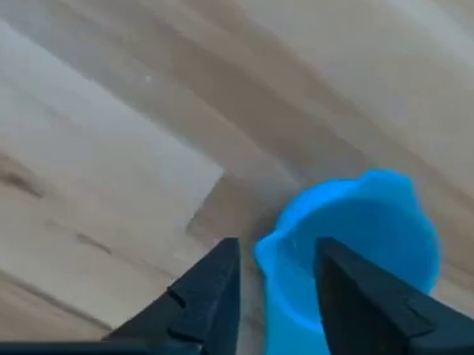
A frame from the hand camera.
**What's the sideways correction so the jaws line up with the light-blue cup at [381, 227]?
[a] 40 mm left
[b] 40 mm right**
[b] 40 mm right

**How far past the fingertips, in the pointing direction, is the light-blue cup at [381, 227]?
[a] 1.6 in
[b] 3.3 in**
[a] 1.6 in

